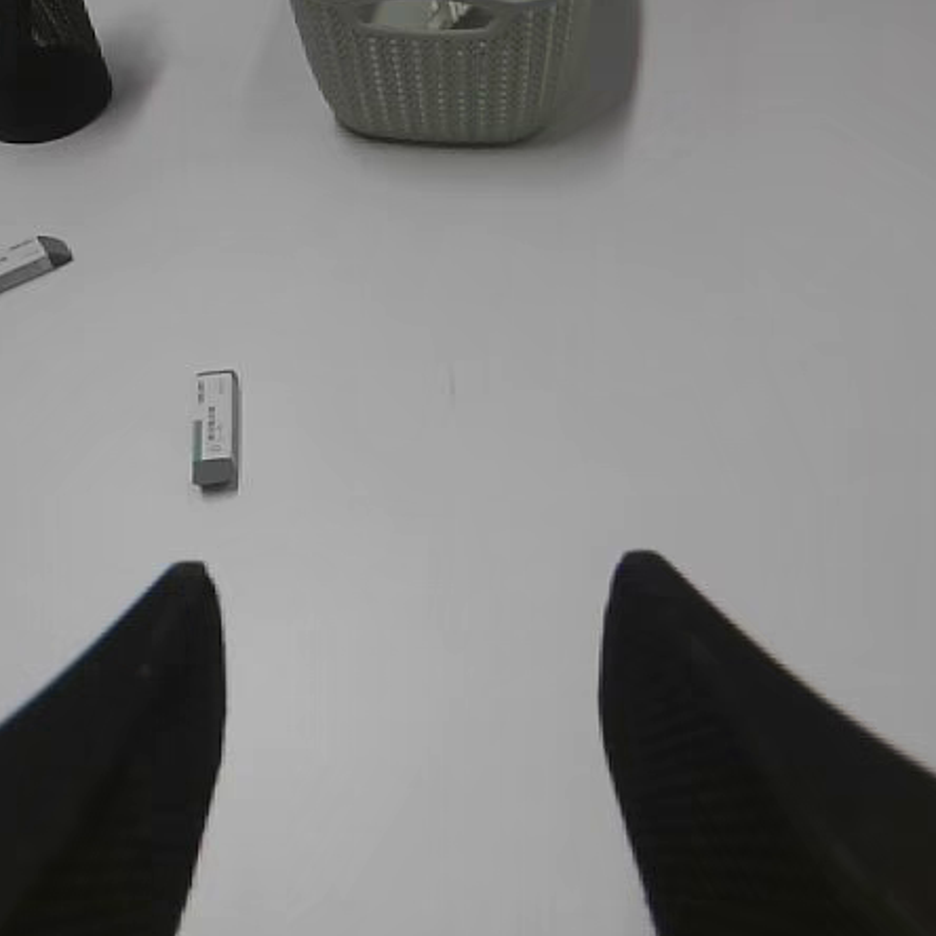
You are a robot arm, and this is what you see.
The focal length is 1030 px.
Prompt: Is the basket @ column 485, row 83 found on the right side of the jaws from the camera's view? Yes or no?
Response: yes

